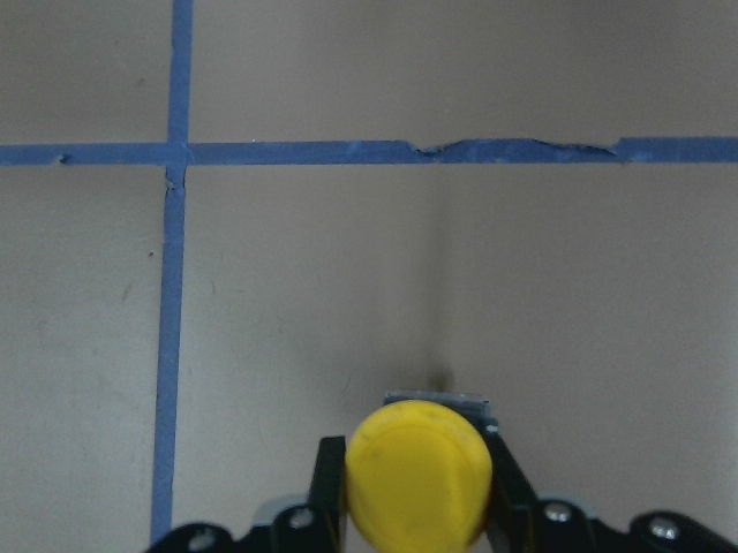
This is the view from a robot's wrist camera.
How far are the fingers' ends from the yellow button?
2.9 cm

